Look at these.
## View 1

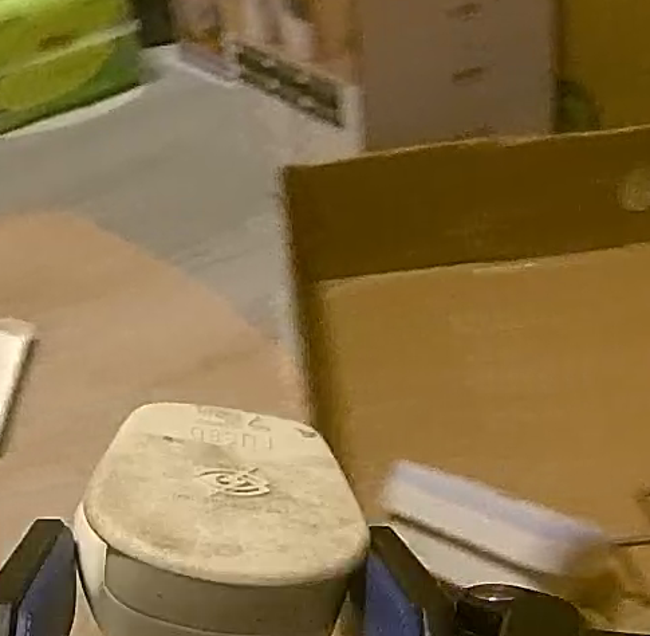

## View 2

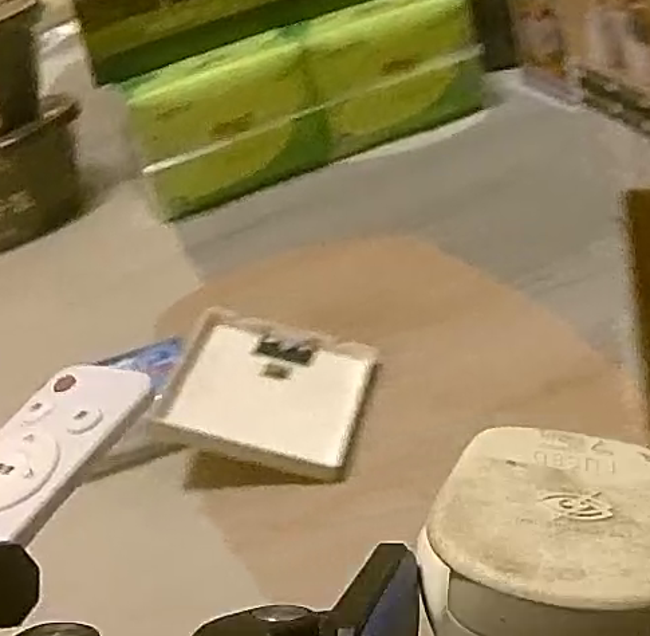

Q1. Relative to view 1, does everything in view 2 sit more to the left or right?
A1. Right

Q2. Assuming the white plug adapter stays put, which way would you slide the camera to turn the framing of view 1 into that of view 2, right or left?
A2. Left

